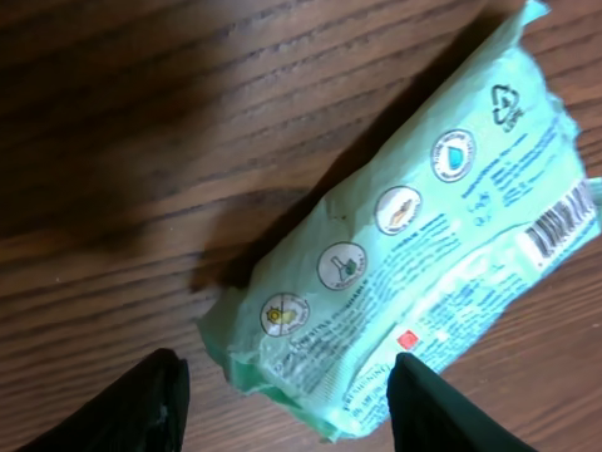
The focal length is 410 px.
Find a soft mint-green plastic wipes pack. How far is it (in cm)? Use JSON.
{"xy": [423, 252], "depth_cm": 11.0}
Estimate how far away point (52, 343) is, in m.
0.119
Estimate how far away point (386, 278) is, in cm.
10.9
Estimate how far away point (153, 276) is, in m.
0.118
